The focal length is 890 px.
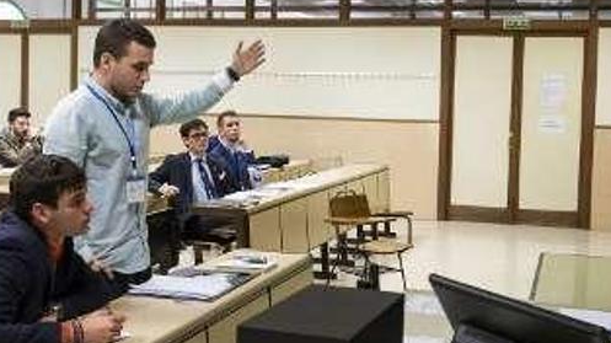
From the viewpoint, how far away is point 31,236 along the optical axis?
2.29 meters

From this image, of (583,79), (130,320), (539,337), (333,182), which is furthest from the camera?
(583,79)

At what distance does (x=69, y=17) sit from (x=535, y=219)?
653cm

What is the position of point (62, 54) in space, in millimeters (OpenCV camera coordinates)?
(-3238, -1554, 12005)

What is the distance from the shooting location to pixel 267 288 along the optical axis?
3.21m

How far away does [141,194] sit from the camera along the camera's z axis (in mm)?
2999

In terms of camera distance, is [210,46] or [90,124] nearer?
[90,124]

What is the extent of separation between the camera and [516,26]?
10.1 m

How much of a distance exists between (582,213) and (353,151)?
278cm

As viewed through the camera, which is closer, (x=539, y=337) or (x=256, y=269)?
(x=539, y=337)

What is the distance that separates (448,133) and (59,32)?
535cm

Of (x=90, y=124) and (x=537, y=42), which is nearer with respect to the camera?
(x=90, y=124)

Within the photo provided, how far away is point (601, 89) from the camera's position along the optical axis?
32.5 ft

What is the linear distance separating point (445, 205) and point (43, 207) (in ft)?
27.8

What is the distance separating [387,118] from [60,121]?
26.6 feet

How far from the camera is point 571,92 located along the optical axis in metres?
10.1

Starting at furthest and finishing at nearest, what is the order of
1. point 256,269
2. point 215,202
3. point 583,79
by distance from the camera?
point 583,79
point 215,202
point 256,269

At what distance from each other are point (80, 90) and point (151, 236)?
2.80 metres

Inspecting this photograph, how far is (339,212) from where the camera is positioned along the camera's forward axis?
21.0 ft

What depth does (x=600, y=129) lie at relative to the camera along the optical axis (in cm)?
991

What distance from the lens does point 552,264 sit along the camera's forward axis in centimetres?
715

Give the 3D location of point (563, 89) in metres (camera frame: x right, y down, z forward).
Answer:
(2.94, -0.94, 10.10)

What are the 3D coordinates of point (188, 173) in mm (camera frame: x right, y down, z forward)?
(-796, 17, 6117)
